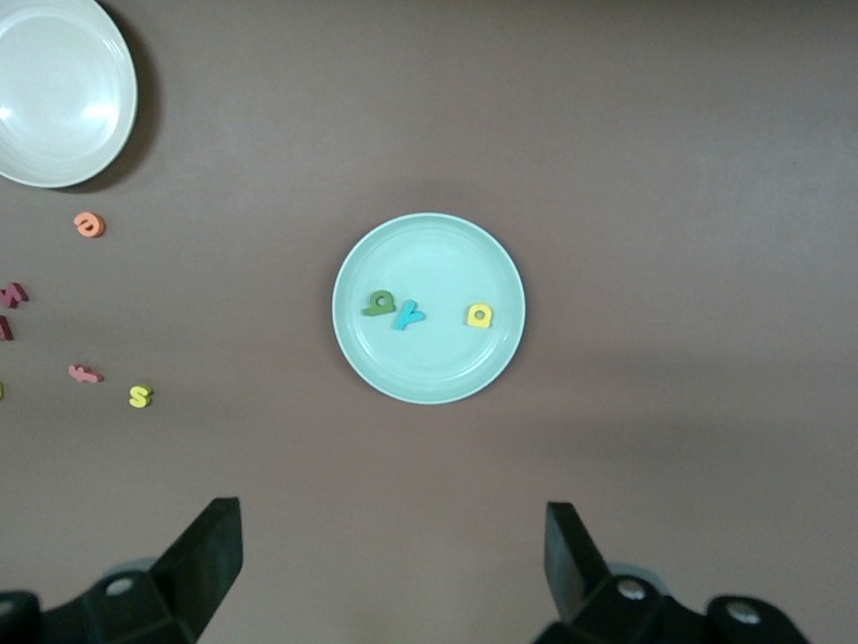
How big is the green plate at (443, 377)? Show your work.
Real size ≈ 20.0 cm
Opposite edges: (331, 309), (526, 309)
Apparent size = 526 - 331 = 195 px
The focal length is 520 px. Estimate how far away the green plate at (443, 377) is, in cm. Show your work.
Distance from the camera = focal length × real size / apparent size = 520 × 20.0 / 195 = 53.3 cm
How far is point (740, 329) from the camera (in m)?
0.553
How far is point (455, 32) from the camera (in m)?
0.510
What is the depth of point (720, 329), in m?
0.554
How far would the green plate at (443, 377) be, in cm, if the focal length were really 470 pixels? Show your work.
Distance from the camera = focal length × real size / apparent size = 470 × 20.0 / 195 = 48.2 cm
